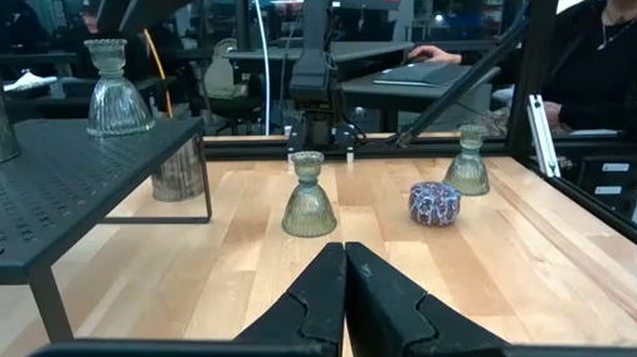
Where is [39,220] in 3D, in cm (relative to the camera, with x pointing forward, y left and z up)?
(23.1, 16.4, -2.5)

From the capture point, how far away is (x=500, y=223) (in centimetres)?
52.9

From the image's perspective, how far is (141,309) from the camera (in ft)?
1.211

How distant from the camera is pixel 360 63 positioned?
1293mm

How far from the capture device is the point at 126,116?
0.425 metres

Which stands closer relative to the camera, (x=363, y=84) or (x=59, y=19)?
(x=363, y=84)

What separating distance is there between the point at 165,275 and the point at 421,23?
2.420m

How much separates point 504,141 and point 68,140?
71.8cm

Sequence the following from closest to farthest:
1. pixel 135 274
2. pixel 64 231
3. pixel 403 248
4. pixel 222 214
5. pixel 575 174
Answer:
pixel 64 231, pixel 135 274, pixel 403 248, pixel 222 214, pixel 575 174

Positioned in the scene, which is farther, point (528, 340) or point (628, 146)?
point (628, 146)

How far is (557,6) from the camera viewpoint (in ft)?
2.198

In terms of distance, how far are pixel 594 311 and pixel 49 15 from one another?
9.050 ft

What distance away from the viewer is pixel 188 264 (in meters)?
0.439

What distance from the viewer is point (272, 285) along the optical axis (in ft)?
1.326

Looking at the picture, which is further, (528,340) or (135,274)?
(135,274)

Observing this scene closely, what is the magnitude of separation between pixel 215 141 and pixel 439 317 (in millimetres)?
769

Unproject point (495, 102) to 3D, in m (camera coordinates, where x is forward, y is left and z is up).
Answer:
(0.823, -0.350, 0.151)

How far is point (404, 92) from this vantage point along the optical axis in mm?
1072

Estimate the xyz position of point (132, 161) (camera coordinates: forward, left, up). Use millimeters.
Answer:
(335, 156, 14)

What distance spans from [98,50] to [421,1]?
2.356m

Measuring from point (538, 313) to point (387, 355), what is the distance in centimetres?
36.3

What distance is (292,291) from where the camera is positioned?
0.074 metres

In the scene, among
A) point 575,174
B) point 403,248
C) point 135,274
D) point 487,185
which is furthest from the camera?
point 575,174
